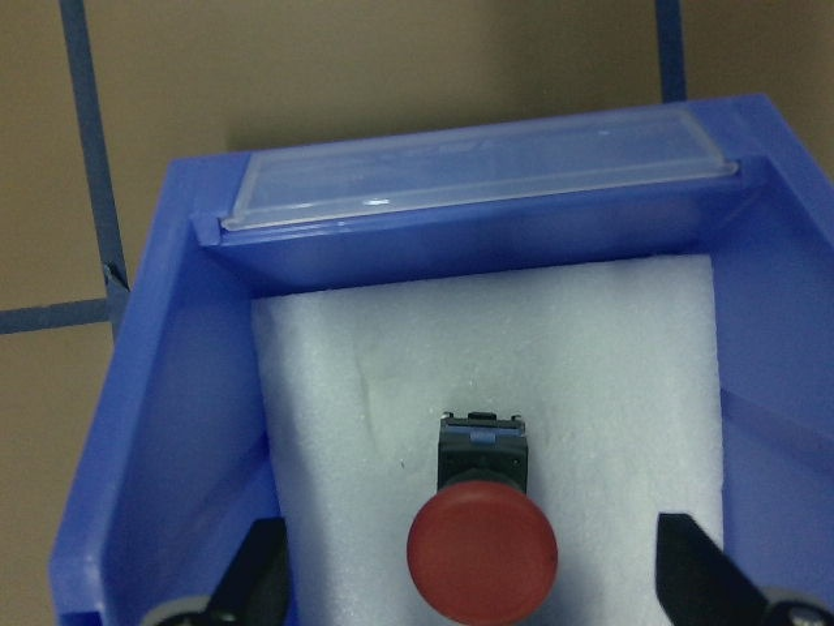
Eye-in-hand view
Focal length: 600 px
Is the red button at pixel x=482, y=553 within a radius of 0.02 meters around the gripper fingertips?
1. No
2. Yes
2.

